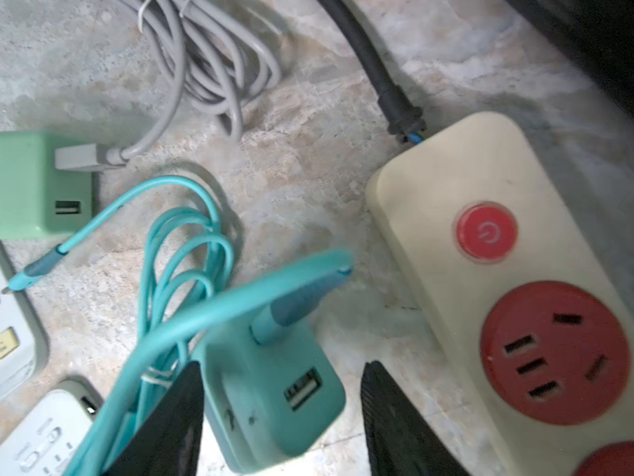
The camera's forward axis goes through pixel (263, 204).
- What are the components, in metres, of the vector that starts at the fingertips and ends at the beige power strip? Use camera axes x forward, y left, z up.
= -0.001, -0.059, 0.061
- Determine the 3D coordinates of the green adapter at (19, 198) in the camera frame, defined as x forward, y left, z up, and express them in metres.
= 0.120, 0.099, 0.001
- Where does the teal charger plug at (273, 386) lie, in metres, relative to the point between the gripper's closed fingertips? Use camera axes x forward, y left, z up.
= -0.012, 0.001, 0.005
